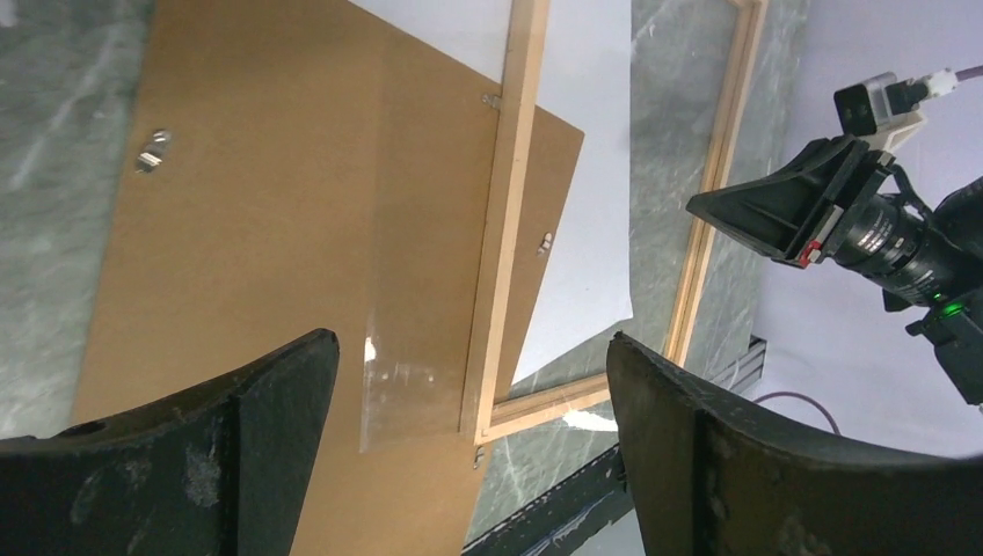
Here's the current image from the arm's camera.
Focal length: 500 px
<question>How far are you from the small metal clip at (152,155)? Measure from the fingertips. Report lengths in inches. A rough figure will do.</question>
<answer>8</answer>
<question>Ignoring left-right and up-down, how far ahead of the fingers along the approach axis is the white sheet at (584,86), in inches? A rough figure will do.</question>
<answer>12</answer>
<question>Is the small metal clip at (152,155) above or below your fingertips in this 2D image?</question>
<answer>above</answer>
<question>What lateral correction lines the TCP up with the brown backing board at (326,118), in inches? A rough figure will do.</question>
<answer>left by 4</answer>
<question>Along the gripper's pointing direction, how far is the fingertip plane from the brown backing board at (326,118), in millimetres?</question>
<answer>171</answer>
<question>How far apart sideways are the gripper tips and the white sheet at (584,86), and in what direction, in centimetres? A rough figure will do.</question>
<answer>right by 8</answer>
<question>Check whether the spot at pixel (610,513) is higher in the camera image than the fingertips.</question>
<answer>no</answer>
